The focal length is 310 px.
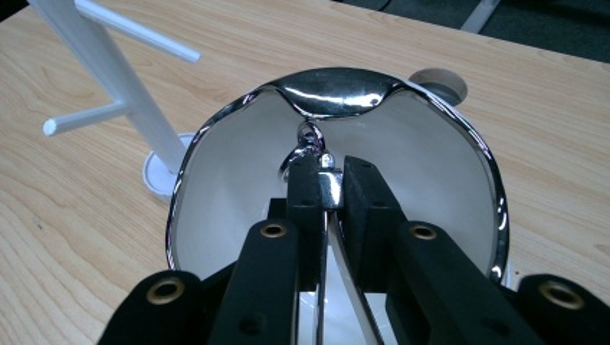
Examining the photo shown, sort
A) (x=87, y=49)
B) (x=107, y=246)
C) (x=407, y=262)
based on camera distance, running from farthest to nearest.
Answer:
(x=107, y=246), (x=87, y=49), (x=407, y=262)

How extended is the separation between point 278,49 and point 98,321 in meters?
0.273

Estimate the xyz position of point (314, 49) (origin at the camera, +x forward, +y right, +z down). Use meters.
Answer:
(0.314, 0.010, -0.123)

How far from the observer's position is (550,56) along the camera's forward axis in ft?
0.893

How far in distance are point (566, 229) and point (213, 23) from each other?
37.7cm

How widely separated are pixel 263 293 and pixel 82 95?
1.176 feet

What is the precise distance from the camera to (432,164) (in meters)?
0.146

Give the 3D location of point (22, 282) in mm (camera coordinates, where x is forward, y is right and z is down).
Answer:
(217, -197, 77)

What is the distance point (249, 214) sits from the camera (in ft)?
0.560

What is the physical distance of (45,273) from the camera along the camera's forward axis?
0.717ft

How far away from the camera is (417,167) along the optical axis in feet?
0.507

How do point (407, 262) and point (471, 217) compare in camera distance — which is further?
point (471, 217)

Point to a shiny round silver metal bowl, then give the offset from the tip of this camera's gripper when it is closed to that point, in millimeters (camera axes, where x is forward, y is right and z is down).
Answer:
(462, 189), offset (19, 58, 1)

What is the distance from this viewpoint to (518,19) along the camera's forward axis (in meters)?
1.260

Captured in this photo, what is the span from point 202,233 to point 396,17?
0.298 meters

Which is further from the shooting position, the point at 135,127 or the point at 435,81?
the point at 435,81

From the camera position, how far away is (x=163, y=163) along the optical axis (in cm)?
22.9

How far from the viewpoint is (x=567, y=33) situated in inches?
46.87

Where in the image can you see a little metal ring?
(301,148)
